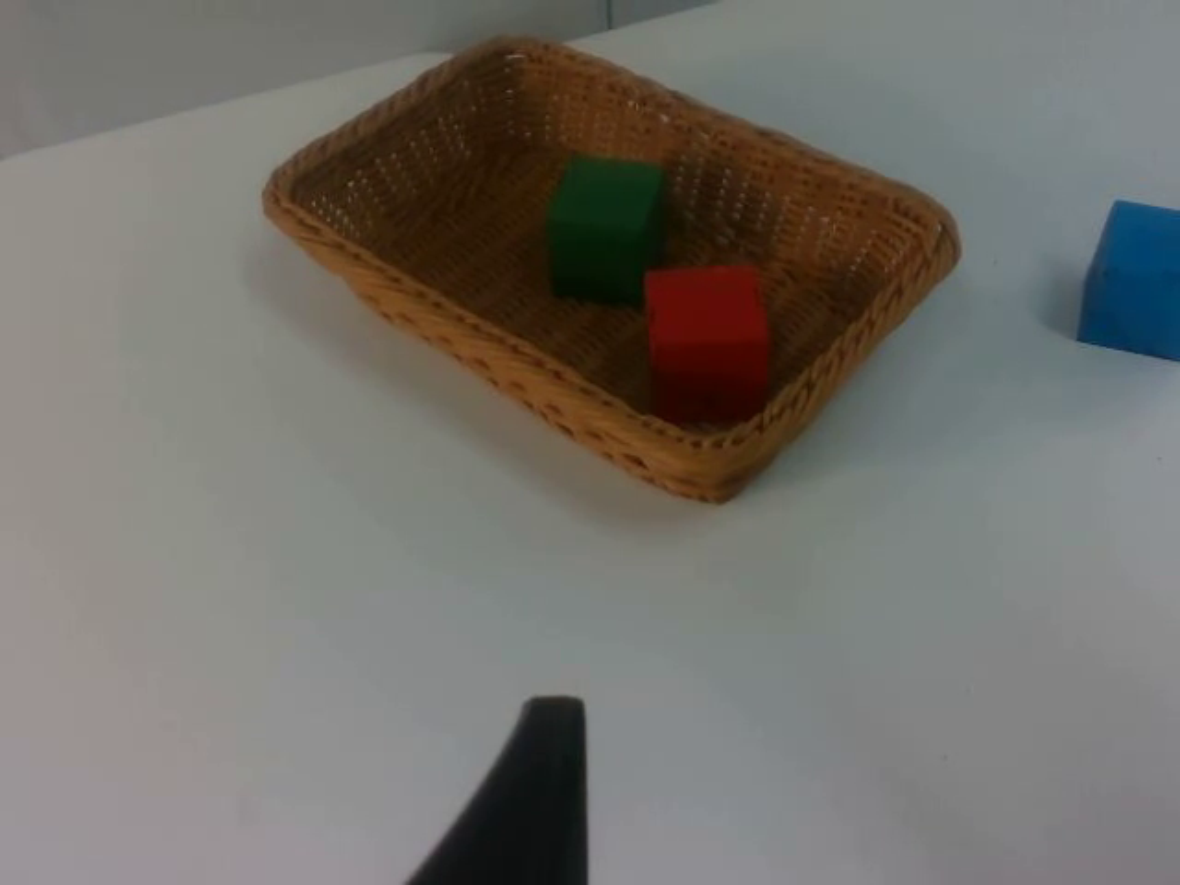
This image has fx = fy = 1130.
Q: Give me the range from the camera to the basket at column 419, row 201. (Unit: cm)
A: 60.8 cm
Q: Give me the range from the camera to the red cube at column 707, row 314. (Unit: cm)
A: 47.9 cm
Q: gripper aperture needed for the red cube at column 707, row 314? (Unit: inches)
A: 1.9 in
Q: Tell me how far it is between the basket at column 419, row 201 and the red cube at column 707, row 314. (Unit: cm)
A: 20.7 cm
